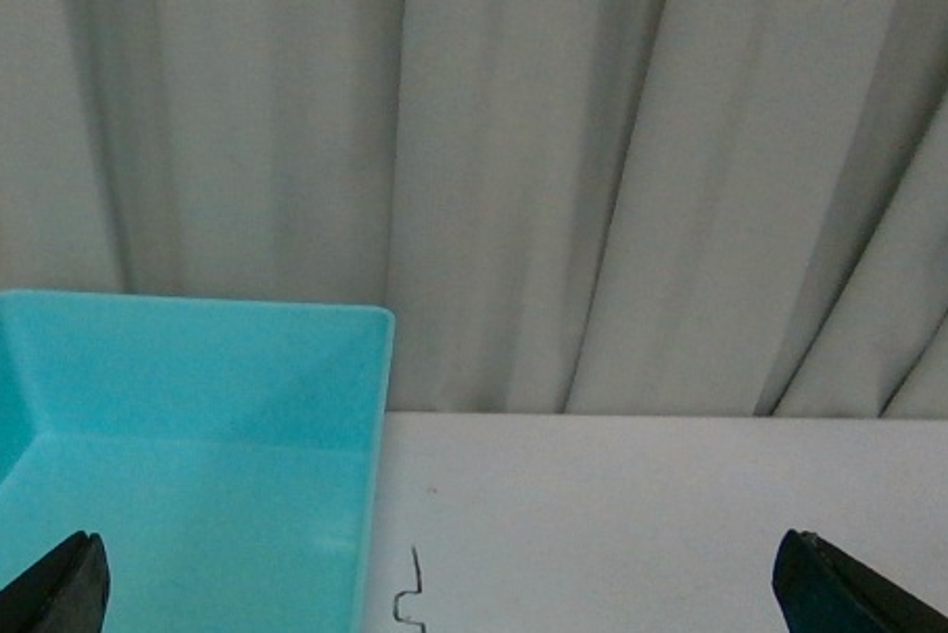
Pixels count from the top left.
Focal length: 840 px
The TCP, moving up or down in the tool frame to center on the small dark squiggle near <399, 596>, needs to go 25.9 cm down.
The small dark squiggle near <399, 596> lies ahead of the gripper tips, along the gripper axis, by 24.4 cm.
